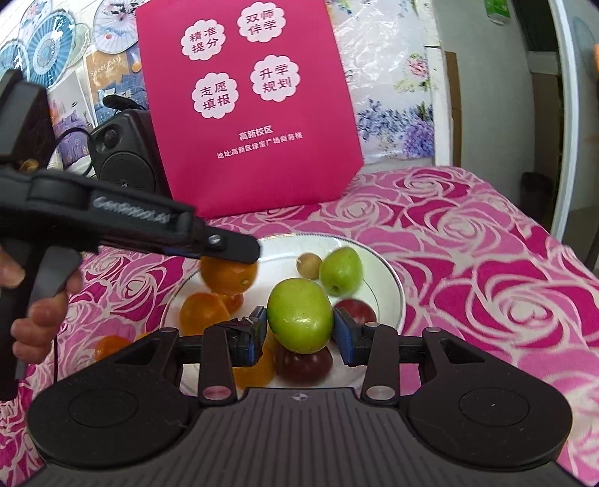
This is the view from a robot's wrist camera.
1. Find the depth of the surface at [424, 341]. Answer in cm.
8.2 cm
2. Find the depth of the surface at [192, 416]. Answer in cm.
4.8 cm
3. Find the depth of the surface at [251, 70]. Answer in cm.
33.4 cm
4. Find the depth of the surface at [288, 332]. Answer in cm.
12.3 cm
